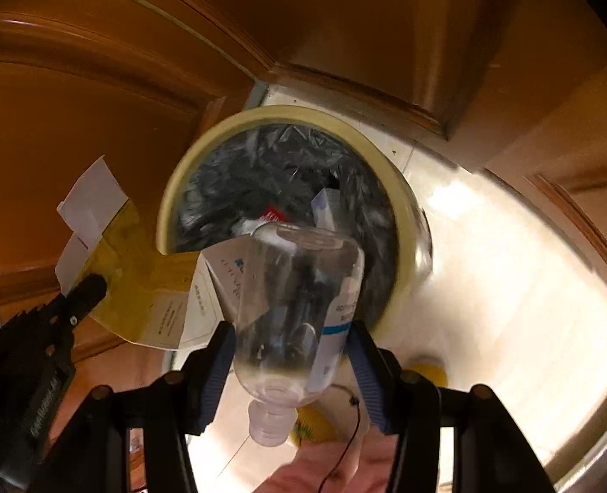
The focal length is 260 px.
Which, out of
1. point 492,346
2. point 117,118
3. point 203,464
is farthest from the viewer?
point 203,464

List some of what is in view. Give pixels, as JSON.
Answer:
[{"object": "dark bag", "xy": [272, 164]}, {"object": "clear plastic bottle", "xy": [294, 306]}]

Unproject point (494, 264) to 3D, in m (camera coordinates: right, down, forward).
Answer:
(0.297, 0.025, 0.326)

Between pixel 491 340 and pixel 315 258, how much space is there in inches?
16.43

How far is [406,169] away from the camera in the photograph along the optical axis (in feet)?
1.168

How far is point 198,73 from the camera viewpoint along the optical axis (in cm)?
25.5

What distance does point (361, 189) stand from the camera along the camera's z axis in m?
0.185

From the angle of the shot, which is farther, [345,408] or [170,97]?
[345,408]

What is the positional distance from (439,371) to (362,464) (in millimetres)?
202

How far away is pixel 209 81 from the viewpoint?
279mm

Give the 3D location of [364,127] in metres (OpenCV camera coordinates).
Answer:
(0.091, -0.178, 0.353)

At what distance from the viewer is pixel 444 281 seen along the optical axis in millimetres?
355

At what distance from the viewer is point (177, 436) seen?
1.82 inches

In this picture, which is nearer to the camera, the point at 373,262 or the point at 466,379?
the point at 373,262

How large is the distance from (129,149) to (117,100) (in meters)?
0.063

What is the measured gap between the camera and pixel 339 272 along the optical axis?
9.8 centimetres

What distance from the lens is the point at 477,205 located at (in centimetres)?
32.6

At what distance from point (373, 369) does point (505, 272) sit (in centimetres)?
37.7
